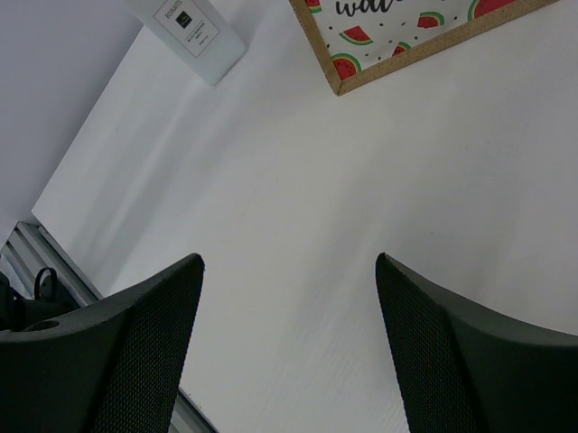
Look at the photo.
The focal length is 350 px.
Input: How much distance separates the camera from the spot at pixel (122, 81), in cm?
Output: 65.9 cm
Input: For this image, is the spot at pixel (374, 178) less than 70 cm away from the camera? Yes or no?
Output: Yes
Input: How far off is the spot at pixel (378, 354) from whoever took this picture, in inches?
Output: 10.9 in
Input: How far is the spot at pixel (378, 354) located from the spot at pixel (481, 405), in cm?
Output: 22.1 cm
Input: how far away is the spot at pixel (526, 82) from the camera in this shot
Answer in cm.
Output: 29.2 cm
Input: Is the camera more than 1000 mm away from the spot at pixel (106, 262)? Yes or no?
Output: No
